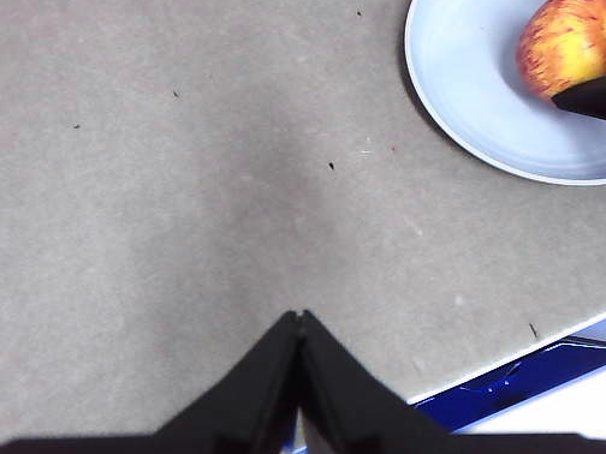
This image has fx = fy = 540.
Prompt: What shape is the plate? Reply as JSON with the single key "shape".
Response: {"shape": "round"}

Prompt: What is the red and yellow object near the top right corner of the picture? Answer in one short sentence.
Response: It is an apple.

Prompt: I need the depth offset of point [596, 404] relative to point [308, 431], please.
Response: roughly 202 millimetres

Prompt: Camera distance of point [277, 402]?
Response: roughly 93 millimetres

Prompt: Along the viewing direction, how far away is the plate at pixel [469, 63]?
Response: roughly 370 millimetres

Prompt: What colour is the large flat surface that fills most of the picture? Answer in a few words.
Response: Greyish brown

